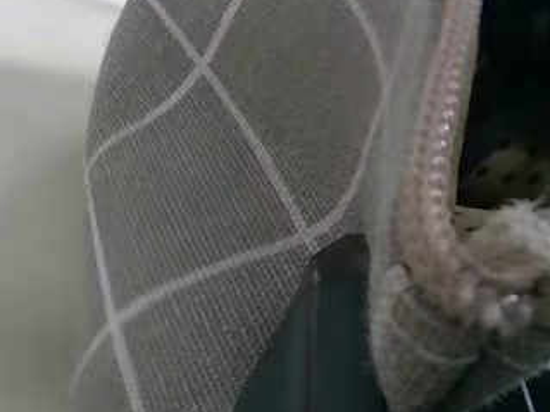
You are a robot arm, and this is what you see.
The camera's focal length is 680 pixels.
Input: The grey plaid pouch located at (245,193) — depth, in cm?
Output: 10.9 cm
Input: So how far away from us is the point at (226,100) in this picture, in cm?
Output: 12.0 cm
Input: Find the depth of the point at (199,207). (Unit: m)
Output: 0.114 m
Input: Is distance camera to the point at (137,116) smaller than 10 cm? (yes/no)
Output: no
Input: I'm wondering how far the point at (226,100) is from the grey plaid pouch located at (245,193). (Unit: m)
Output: 0.020 m
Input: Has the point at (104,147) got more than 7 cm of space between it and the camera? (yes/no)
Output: yes
